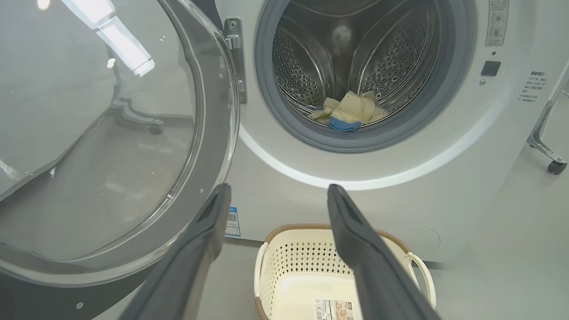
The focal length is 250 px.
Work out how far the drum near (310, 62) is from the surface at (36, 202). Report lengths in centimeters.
approx. 70.4 centimeters

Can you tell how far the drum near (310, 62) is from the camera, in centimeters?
approx. 74.8 centimeters

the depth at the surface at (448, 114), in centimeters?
approx. 42.6 centimeters

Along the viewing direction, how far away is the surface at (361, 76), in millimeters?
approx. 759 millimeters

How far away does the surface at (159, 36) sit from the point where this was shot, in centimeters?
approx. 25.0 centimeters

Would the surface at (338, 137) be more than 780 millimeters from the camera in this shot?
no

